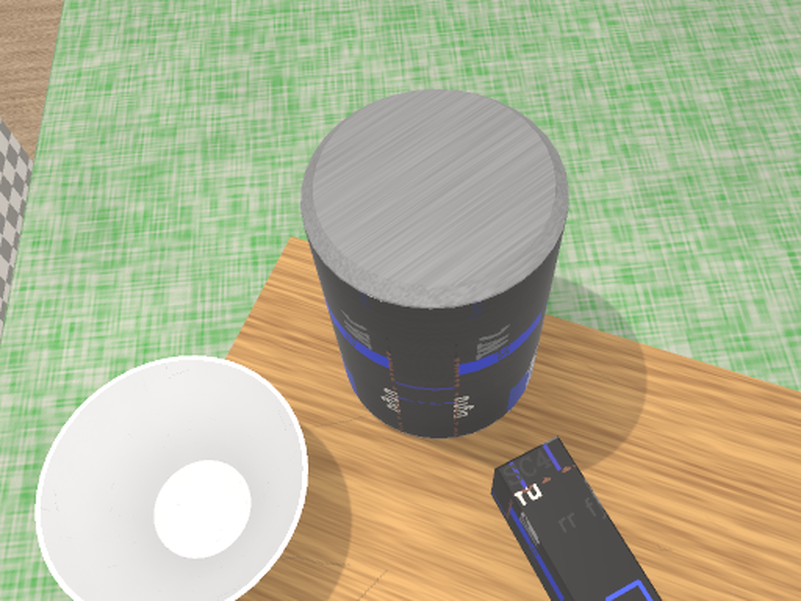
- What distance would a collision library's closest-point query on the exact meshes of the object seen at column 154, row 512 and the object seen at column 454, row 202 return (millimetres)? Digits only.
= 25
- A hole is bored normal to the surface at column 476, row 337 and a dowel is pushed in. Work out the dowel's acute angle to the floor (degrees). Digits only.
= 0
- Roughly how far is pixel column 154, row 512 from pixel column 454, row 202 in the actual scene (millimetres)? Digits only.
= 161
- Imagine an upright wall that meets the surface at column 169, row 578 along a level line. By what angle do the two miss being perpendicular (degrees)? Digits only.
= 54
